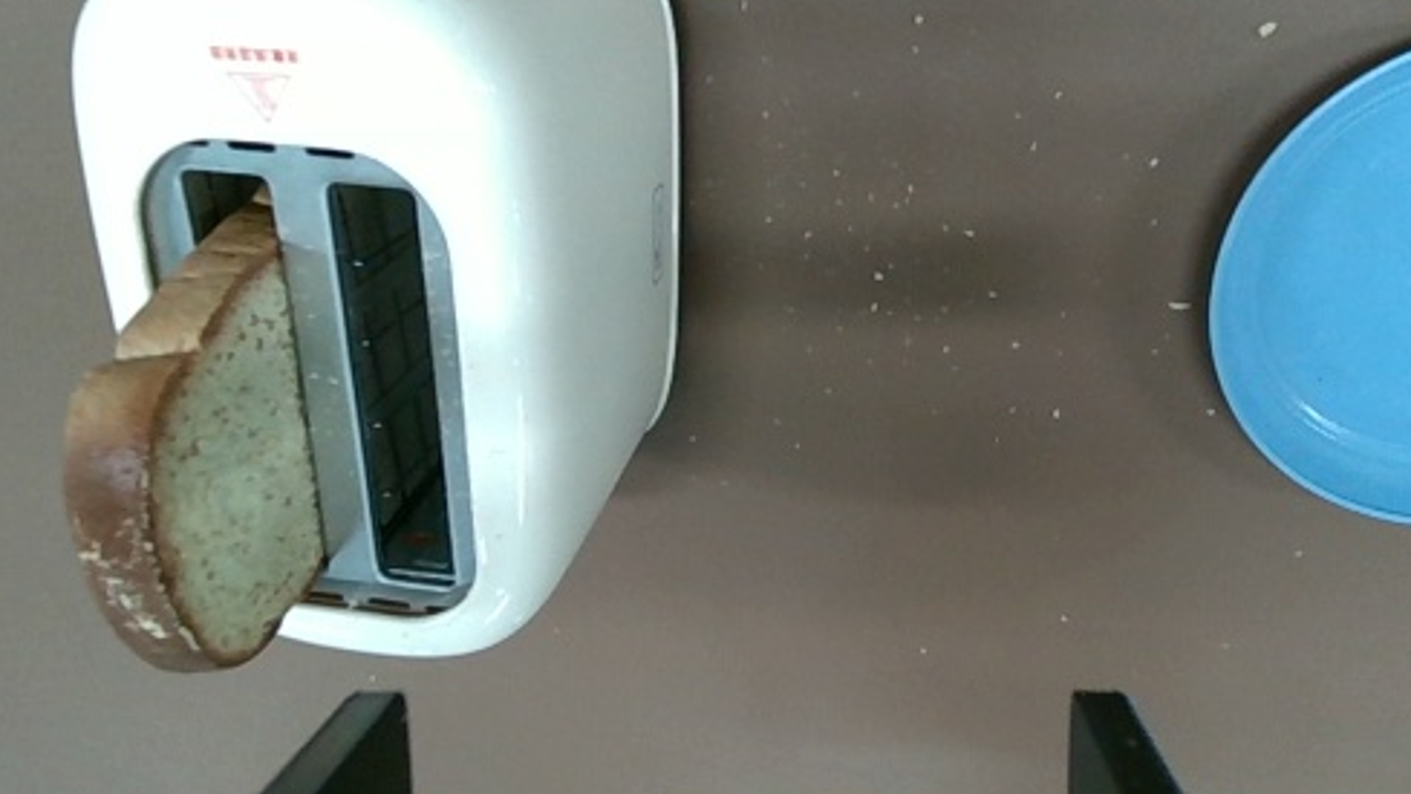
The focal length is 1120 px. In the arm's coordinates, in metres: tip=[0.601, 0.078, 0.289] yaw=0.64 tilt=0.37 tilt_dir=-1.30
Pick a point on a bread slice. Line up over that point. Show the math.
Bread slice: at (186, 480)
Going straight down, the gripper lands at: (892, 133)
Error right in the picture ≈ -0.154 m
Error up in the picture ≈ -0.025 m
Picture right, in the arm's axes = (cos(yaw), sin(yaw)) = (cos(0.64), sin(0.64)) = (0.802, 0.597)
Picture up, in the arm's axes = (-sin(yaw), cos(yaw)) = (-0.597, 0.802)
Move = error right × picture right + error up × picture up = -0.154 × (0.802, 0.597) + (-0.025) × (-0.597, 0.802) = (-0.109, -0.112) m
Target = tip + move = (0.601, 0.078) + (-0.109, -0.112) = (0.492, -0.034) m
Distance to move = √((-0.109)² + (-0.112)²) = 0.156 m
Lined up before the move (within 0.02 m)? 0.156 ≥ 0.02, so no
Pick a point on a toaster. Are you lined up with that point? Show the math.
Toaster: at (431, 64)
Going straight down, the gripper lands at: (892, 133)
Error right in the picture ≈ -0.103 m
Error up in the picture ≈ 0.062 m
Picture right, in the arm's axes = (cos(yaw), sin(yaw)) = (cos(0.64), sin(0.64)) = (0.802, 0.597)
Picture up, in the arm's axes = (-sin(yaw), cos(yaw)) = (-0.597, 0.802)
Move = error right × picture right + error up × picture up = -0.103 × (0.802, 0.597) + 0.062 × (-0.597, 0.802) = (-0.120, -0.012) m
Target = tip + move = (0.601, 0.078) + (-0.120, -0.012) = (0.481, 0.066) m
Distance to move = √((-0.120)² + (-0.012)²) = 0.121 m
Lined up (within 0.02 m)? 0.121 ≥ 0.02, so no
